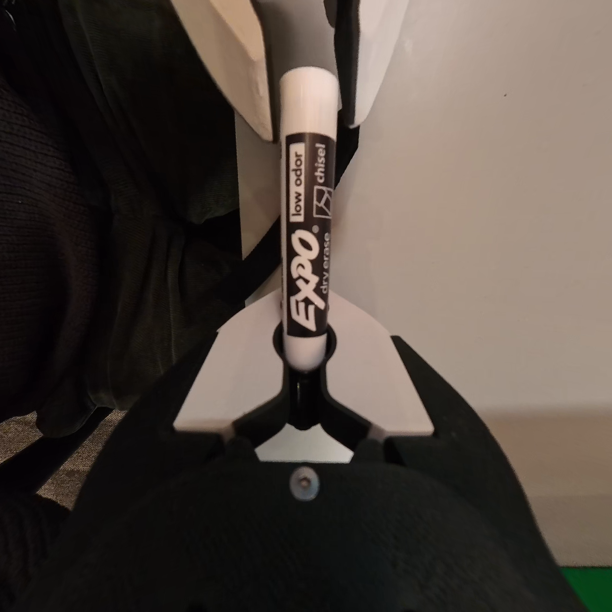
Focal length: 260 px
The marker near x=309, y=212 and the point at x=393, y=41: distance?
about 5.4 centimeters

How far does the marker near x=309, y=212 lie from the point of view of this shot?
about 8.0 centimeters

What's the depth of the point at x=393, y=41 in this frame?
about 7.5 centimeters

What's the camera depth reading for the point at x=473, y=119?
about 16.0 centimeters

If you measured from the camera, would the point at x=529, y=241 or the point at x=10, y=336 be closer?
the point at x=529, y=241

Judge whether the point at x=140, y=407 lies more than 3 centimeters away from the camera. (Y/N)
Y

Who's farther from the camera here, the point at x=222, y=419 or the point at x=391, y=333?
the point at x=391, y=333

